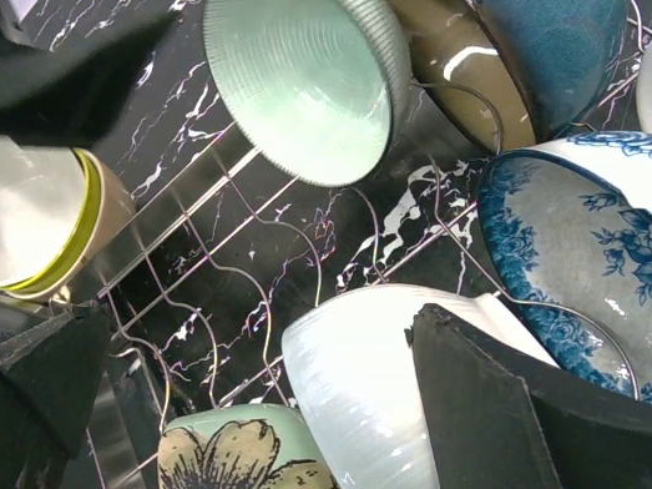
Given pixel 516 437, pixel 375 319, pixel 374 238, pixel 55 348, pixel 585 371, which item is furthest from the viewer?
pixel 374 238

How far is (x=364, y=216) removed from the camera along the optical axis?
0.34 meters

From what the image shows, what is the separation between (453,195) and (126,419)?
26.4cm

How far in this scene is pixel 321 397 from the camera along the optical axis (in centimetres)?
15.4

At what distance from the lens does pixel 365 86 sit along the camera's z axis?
0.895ft

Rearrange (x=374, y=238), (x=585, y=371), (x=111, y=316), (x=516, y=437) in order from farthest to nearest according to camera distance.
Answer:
(x=111, y=316), (x=374, y=238), (x=585, y=371), (x=516, y=437)

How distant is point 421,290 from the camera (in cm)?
18.2

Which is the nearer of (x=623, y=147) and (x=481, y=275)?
(x=623, y=147)

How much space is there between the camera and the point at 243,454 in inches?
6.70

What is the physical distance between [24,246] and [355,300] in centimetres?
29.9

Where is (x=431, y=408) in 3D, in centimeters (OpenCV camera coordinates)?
(2.6, 4.0, 13.4)

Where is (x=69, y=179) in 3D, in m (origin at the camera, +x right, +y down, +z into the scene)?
(-0.181, -0.046, 0.367)

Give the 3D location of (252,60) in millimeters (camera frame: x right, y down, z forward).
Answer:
(-38, -93, 274)

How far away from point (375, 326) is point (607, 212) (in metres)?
0.11

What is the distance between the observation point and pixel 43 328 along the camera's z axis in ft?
0.38

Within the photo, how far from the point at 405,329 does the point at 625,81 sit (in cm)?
21.6

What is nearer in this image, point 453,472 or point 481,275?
point 453,472

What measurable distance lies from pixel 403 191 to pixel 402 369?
190 millimetres

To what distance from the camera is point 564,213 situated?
0.22 meters

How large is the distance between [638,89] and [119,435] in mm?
357

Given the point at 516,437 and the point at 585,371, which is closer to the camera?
the point at 516,437

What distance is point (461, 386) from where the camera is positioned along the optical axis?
0.370 feet

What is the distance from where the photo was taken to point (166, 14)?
248mm
